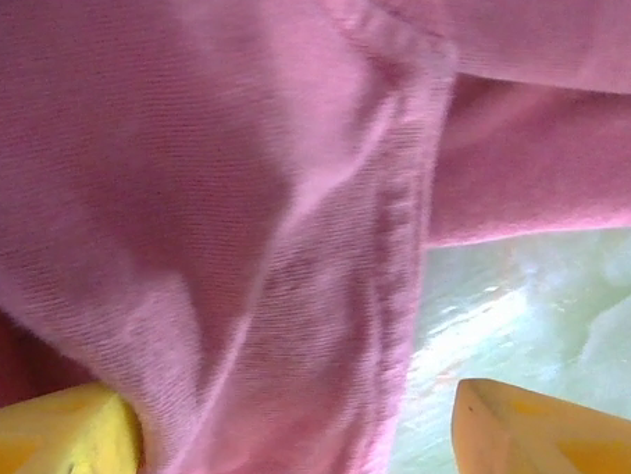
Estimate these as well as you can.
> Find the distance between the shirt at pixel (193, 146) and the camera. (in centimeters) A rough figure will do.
It's roughly 8 cm from the lens.
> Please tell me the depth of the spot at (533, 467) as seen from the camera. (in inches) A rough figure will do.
Somewhere near 3 in.
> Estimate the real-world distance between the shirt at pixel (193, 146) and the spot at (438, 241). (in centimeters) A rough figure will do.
Best guess: 6 cm.
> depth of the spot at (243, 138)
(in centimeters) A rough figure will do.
8 cm from the camera.
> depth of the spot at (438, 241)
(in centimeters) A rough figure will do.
The camera is 12 cm from the spot at (438, 241).
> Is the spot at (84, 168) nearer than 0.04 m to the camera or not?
no
